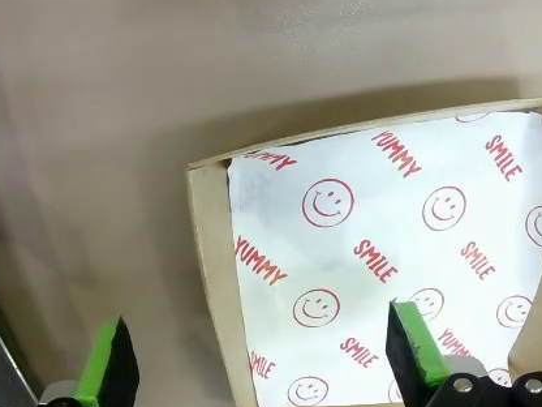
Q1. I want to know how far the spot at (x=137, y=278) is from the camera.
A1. 16.8 centimeters

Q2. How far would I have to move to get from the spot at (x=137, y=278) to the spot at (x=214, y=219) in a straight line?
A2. 4.4 centimeters

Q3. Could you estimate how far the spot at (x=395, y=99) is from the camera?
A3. 15.3 centimeters

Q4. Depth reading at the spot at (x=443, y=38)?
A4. 14.6 centimeters

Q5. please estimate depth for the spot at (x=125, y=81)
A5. 14.1 centimeters

